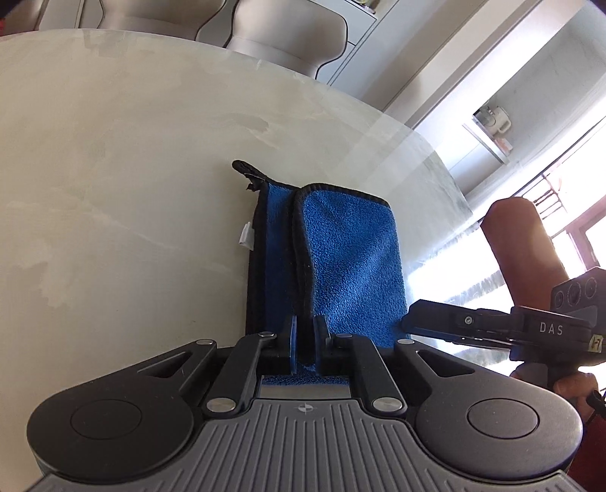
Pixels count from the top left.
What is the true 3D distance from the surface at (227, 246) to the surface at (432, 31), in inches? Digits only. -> 59.0
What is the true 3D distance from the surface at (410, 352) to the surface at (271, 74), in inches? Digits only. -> 19.7
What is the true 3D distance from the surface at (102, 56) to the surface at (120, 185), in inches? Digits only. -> 10.5
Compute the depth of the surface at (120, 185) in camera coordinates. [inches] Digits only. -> 7.4
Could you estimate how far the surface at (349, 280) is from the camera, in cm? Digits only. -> 21.3
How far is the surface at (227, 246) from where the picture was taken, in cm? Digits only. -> 21.5
